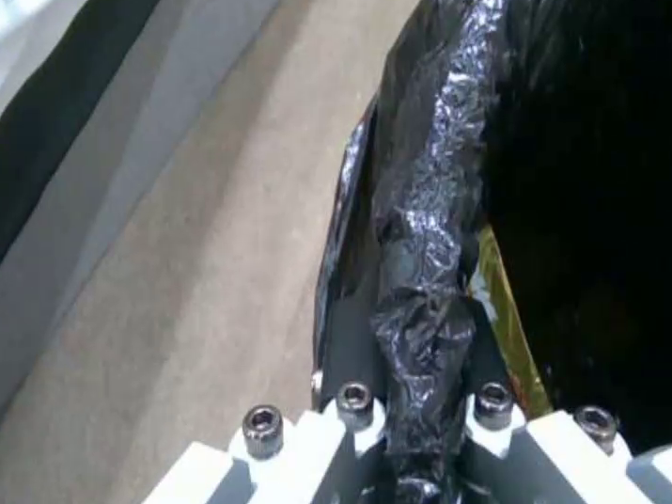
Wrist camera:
Check whether the distance from the camera to the black liner located at x=430, y=250 is below 8cm. Format: JSON
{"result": false}
What distance is there between the black liner located at x=430, y=250 and the spot at x=332, y=159, in centimeters? Format: JSON
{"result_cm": 54}
Find the distance between the spot at x=262, y=2 and the camera. Report lengths in centimeters. Format: JSON
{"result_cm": 76}
The spot at x=440, y=207 and the spot at x=520, y=44: which is further from the camera? Format: JSON
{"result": "spot at x=520, y=44"}
is the spot at x=117, y=59 behind the spot at x=425, y=89 depth-wise
Format: JSON
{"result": true}
What's the depth of the spot at x=332, y=159 in this frame, in centimeters? Format: JSON
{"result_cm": 64}
